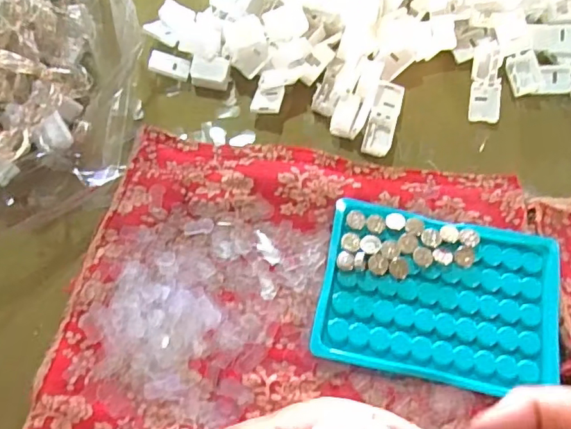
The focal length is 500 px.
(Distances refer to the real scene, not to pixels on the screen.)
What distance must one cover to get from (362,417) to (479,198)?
0.533 feet

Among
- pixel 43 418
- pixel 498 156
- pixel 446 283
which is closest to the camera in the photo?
pixel 43 418

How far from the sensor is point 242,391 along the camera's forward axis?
267 mm

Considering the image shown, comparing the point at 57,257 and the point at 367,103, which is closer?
the point at 57,257

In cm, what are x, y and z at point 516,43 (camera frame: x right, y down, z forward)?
(16.0, -11.8, 34.5)

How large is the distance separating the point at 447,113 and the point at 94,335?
0.870 ft

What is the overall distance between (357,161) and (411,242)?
66 millimetres

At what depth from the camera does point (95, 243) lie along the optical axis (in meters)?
0.30

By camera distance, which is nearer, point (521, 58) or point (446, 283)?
point (446, 283)

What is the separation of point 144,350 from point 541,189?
10.27 inches

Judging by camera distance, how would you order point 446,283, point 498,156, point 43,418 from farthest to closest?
point 498,156 → point 446,283 → point 43,418

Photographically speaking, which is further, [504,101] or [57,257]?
[504,101]

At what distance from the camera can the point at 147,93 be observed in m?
0.35

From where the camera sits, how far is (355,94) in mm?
332

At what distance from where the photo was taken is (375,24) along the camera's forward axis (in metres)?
0.34

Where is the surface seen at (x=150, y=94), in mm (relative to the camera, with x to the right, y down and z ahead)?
(-93, -83, 347)

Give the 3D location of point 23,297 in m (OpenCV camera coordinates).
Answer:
(-0.152, 0.048, 0.290)

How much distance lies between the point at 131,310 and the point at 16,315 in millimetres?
70

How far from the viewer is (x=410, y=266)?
288mm

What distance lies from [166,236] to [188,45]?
136 mm

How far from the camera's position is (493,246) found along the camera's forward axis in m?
0.29

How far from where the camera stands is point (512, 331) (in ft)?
0.91

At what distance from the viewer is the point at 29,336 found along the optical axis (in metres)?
0.28
